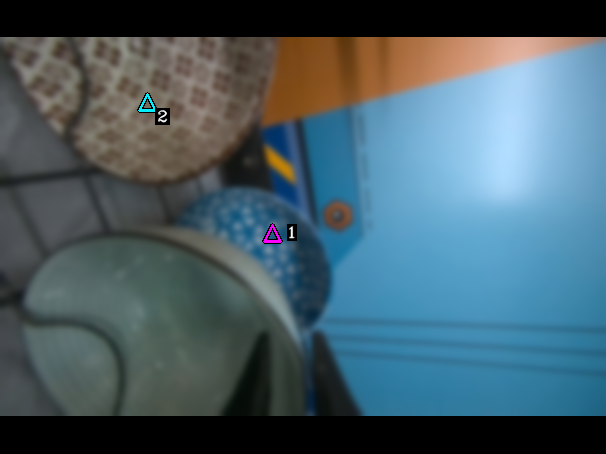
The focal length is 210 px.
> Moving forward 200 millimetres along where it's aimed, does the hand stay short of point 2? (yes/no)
no
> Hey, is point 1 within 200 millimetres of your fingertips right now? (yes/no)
yes
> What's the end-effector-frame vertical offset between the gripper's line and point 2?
up 89 millimetres
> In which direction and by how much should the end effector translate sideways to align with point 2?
left 85 millimetres
